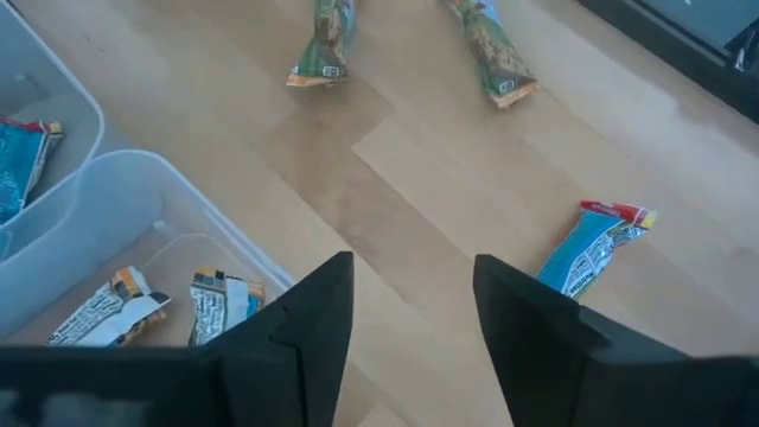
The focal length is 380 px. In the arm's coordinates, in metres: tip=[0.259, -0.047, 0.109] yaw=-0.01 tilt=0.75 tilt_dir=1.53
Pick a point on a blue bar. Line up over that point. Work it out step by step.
Blue bar: pixel (599, 249)
Going straight down, the gripper lands at: (390, 326)
Offset right in the picture ≈ 0.119 m
Offset up in the picture ≈ 0.040 m
Picture right, in the arm's axes = (cos(yaw), sin(yaw)) = (cos(-0.01), sin(-0.01)) = (1.000, -0.010)
Picture up, in the arm's axes = (-sin(yaw), cos(yaw)) = (0.010, 1.000)
Move = offset right · picture right + offset up · picture up = 0.119 · (1.000, -0.010) + 0.040 · (0.010, 1.000) = (0.119, 0.039) m
Goal = tip + move = (0.259, -0.047) + (0.119, 0.039) = (0.378, -0.008) m
Length of the move = √(0.119² + 0.039²) = 0.125 m
Lined up already (within 0.02 m)? 0.125 ≥ 0.02, so no
